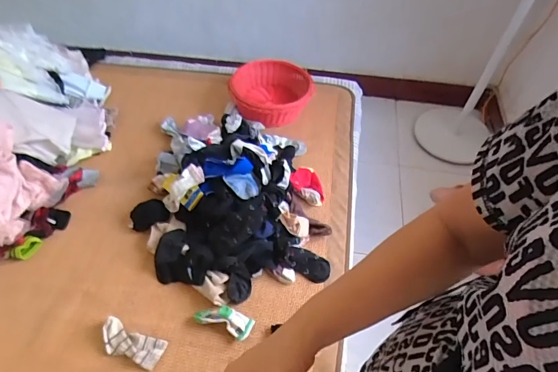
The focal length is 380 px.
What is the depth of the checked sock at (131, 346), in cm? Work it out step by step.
Endpoints: (101, 329), (161, 358)
True size ~ 14.6 cm
Size in the image = sqrt((161 - 101)**2 + (358 - 329)**2) = 67 px
Distance from the camera = focal length * true size / size in the image = 380 * 14.6 / 67 = 82.8 cm
